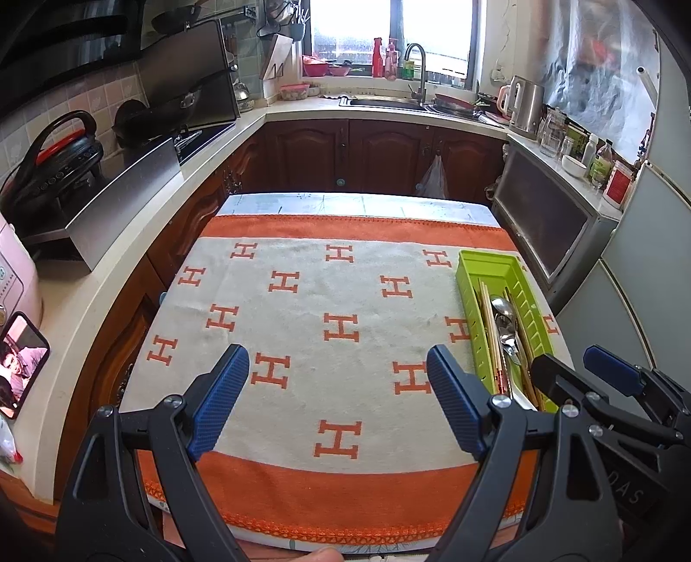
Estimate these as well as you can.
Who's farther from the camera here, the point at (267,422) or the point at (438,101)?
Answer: The point at (438,101).
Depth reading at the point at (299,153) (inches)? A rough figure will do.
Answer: Around 42in.
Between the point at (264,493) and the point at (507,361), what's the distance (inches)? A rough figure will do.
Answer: Around 13in.
